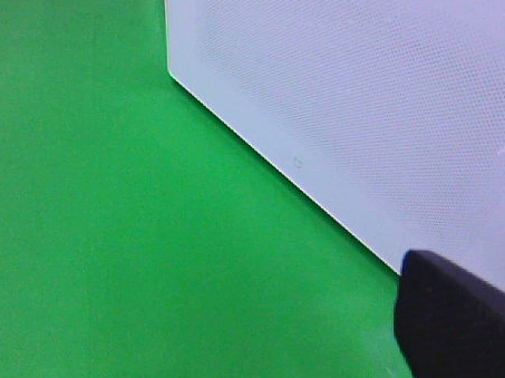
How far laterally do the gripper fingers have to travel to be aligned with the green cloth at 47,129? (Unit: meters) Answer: 0.119 meters to the left, roughly.
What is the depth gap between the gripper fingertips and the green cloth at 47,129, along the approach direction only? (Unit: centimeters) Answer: Close to 40.2 centimeters.
